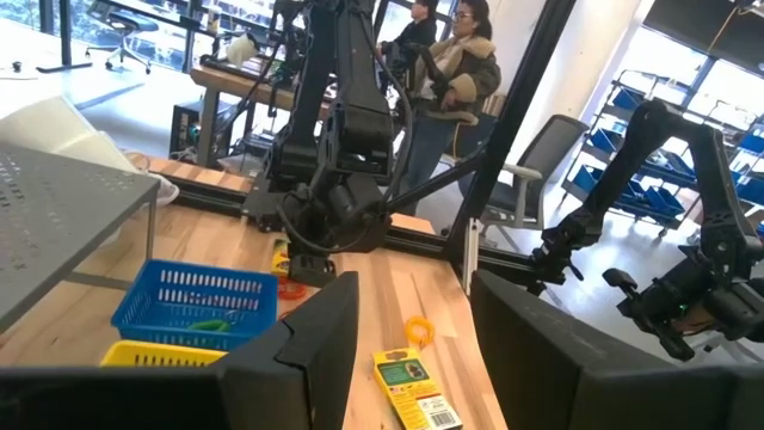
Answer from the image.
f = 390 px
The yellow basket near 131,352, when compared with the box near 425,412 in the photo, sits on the left.
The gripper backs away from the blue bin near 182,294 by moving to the right.
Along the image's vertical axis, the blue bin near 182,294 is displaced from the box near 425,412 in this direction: up.
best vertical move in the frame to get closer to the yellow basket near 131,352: down
